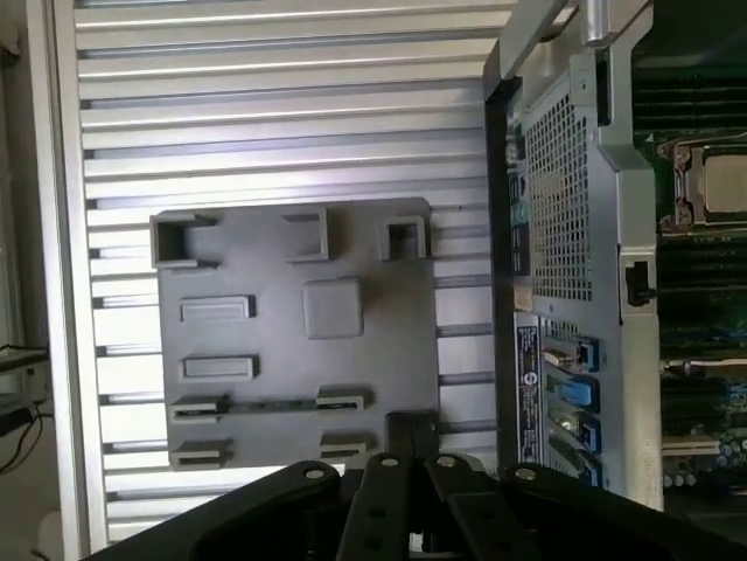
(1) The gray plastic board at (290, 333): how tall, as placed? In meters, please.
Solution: 0.145 metres.
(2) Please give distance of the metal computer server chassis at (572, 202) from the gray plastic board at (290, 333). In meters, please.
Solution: 0.224 metres.
